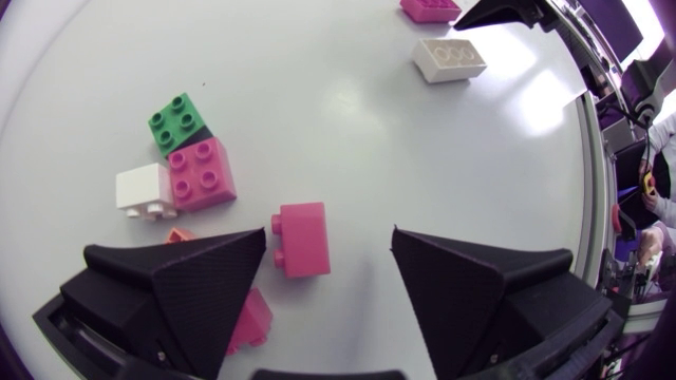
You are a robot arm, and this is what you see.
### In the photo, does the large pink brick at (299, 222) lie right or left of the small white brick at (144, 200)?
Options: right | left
right

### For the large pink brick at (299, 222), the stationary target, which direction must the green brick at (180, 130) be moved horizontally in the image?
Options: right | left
right

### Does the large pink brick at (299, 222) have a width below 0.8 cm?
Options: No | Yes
No

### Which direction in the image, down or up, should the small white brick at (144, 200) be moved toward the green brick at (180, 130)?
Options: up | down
up

